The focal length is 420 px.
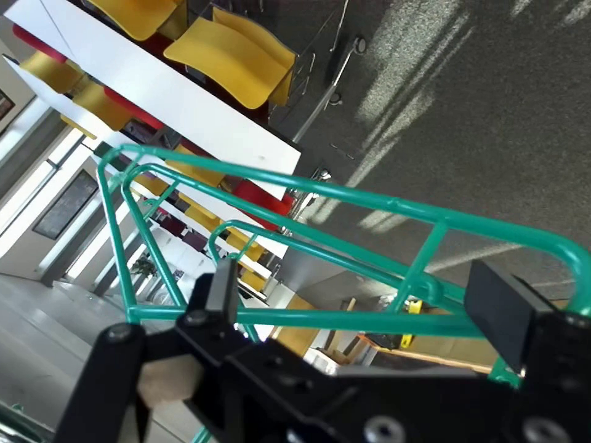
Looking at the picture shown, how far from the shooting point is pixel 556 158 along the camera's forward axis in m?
2.108

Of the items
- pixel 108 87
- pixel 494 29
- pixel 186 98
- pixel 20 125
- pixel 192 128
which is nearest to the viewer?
pixel 494 29

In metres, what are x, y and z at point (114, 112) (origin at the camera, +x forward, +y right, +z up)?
(3.435, -1.520, 0.917)

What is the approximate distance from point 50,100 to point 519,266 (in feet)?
14.588

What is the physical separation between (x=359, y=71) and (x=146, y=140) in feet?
6.834

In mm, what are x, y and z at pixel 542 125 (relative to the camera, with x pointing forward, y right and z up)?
(1978, 1104, 434)

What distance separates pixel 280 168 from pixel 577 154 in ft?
4.475

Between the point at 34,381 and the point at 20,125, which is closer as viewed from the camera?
the point at 34,381

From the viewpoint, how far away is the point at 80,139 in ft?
20.150

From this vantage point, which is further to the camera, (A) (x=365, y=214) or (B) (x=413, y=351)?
(B) (x=413, y=351)

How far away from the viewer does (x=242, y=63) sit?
1.709 m

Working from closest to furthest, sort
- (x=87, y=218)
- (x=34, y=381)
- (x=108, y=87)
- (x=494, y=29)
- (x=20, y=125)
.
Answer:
(x=494, y=29) < (x=108, y=87) < (x=34, y=381) < (x=20, y=125) < (x=87, y=218)

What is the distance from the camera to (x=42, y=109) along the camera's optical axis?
5.079 m

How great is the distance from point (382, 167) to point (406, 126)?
581 mm

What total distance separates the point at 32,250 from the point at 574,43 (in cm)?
723.0

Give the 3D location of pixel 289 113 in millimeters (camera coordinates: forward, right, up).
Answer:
(3067, -46, 786)

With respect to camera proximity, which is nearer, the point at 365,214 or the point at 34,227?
the point at 365,214

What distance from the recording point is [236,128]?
6.569 ft

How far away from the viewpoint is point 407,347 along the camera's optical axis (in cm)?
550.7

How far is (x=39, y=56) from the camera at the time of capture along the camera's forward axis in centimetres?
350.4

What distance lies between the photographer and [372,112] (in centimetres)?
257.8

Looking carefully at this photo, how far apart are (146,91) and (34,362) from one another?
2.735m

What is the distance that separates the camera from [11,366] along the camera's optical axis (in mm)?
3507
